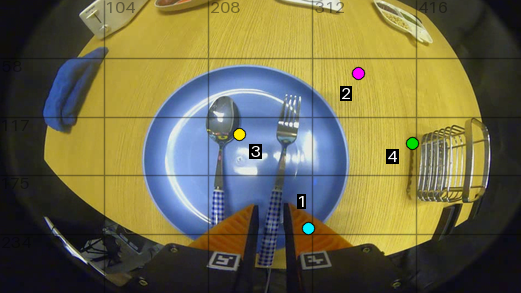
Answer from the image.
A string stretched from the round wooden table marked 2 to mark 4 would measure fourteen centimetres.
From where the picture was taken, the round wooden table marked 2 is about twenty centimetres away.
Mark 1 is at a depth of eleven centimetres.
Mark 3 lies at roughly eighteen centimetres from the camera.
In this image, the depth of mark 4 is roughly eighteen centimetres.
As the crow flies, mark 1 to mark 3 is twelve centimetres.
